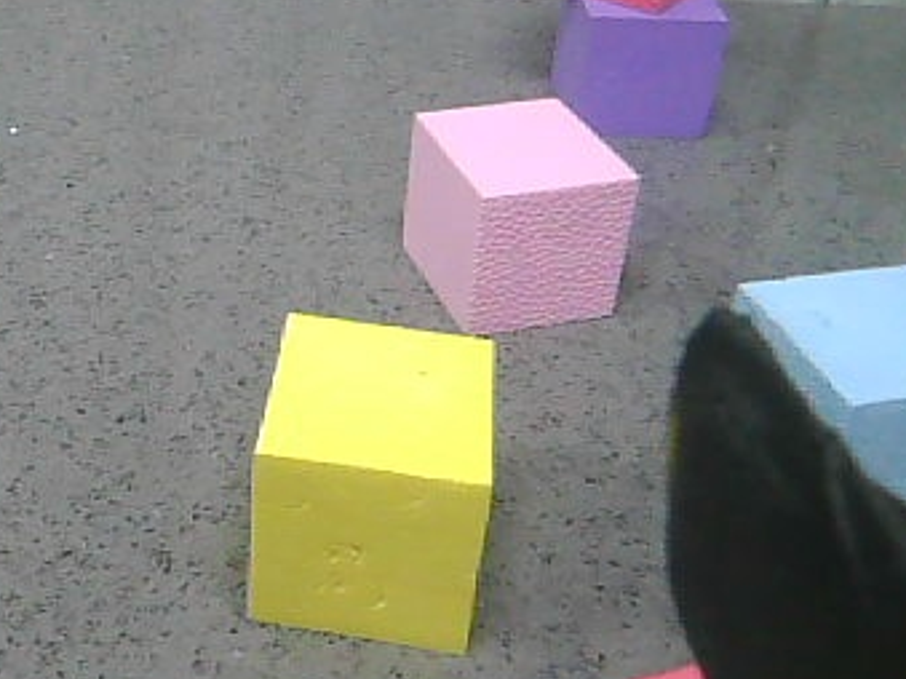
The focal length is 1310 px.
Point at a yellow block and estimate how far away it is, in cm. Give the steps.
Position in the image: (375, 437)
Opposite edges: (352, 633), (392, 328)
Size in the image = sqrt((392 - 352)**2 + (633 - 328)**2) = 308 px
Physical size ~ 8.2 cm
Distance = focal length * physical size / size in the image = 1310 * 8.2 / 308 = 34.9 cm
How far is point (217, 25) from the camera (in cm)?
69.9
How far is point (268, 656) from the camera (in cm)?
35.0
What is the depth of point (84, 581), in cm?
37.0
